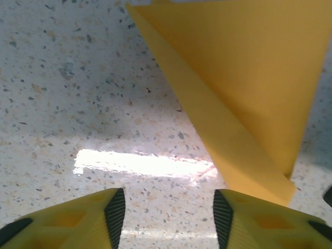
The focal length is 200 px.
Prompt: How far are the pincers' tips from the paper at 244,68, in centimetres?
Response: Approximately 8.2 centimetres.

